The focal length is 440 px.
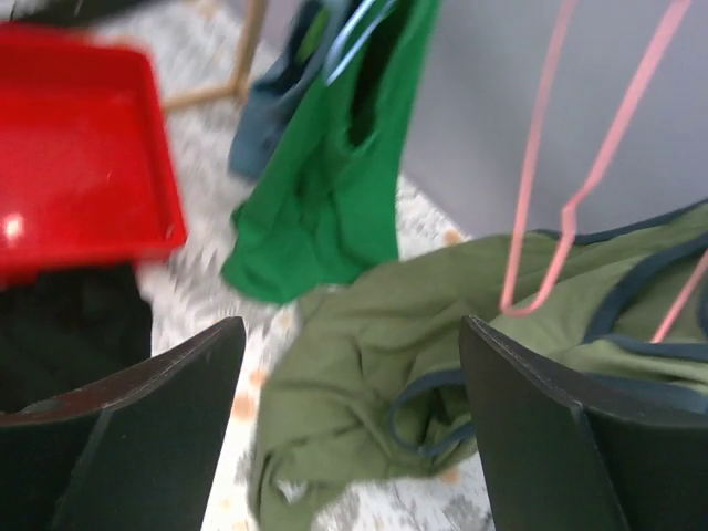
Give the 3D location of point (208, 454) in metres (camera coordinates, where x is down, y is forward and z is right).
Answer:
(0.049, 0.114, -0.039)

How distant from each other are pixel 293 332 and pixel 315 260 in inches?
4.05

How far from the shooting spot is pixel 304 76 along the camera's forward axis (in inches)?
14.23

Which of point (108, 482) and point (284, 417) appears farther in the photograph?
point (284, 417)

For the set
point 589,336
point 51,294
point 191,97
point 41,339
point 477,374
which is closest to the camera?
point 477,374

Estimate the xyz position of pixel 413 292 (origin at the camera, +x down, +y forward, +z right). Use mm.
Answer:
(28, 558, 75)

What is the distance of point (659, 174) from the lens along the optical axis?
0.55 metres

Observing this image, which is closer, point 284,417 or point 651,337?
point 651,337

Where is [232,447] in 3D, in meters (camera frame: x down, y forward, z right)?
(0.194, 0.474, -0.133)

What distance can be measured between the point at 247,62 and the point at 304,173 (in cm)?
25.8

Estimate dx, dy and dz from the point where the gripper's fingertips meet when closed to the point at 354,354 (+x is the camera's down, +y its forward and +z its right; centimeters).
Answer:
(8.3, 37.9, 0.2)

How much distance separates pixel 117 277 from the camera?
1.524 ft

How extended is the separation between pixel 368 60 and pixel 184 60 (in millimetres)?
460

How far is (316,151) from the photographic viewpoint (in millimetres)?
432

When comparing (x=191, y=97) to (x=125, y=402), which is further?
(x=191, y=97)

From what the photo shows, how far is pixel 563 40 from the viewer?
0.52 m

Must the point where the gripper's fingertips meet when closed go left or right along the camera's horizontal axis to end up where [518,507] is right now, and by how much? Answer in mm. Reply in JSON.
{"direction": "right", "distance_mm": 38}

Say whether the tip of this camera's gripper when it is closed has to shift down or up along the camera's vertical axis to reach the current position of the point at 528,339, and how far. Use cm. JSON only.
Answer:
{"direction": "down", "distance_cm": 3.7}

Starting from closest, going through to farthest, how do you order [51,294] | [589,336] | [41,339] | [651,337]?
[651,337] < [589,336] < [41,339] < [51,294]

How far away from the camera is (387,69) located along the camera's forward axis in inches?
13.32

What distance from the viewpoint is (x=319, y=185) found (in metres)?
0.51

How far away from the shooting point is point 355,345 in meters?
0.53

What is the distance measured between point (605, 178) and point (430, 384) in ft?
1.31

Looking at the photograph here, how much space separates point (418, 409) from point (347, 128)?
29.8cm

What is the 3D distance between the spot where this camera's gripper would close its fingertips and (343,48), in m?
0.20

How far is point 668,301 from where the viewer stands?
0.34 meters

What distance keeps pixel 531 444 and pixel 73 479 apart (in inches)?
3.21
